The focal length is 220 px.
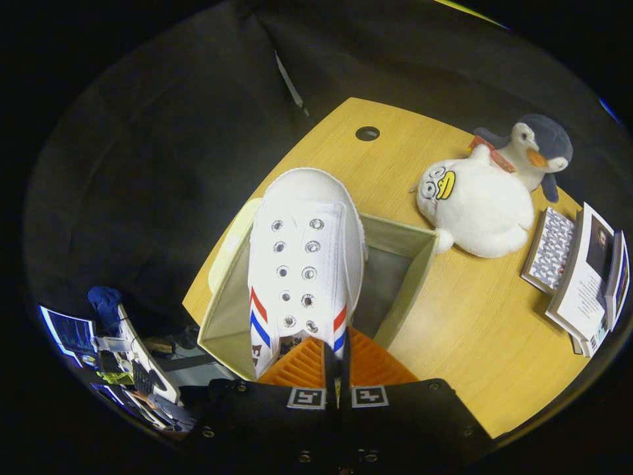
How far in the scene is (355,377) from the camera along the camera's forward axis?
0.078 m

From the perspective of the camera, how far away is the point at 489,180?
21.2 cm

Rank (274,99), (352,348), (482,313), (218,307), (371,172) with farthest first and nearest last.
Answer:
(274,99) > (371,172) > (482,313) > (218,307) > (352,348)

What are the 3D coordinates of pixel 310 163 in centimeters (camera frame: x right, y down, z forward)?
(-1.5, -19.0, 46.2)

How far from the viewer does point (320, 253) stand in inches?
4.85

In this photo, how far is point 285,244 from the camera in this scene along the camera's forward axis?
12.8 centimetres

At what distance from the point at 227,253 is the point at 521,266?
0.570 metres

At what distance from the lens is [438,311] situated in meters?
0.289

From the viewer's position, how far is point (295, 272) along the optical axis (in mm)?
124

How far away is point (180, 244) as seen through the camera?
0.766 m

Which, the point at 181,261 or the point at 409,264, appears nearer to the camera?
the point at 409,264

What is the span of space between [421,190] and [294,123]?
78.0 cm

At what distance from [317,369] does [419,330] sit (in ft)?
0.929

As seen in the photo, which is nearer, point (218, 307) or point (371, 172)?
point (218, 307)

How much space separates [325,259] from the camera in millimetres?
122

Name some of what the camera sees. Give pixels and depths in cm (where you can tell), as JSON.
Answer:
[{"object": "open box", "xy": [411, 277]}, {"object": "shoe", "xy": [305, 257], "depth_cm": 12.4}]

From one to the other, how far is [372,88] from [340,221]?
0.621 metres

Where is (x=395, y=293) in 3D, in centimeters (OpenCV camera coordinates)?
(12.4, 10.2, 31.6)
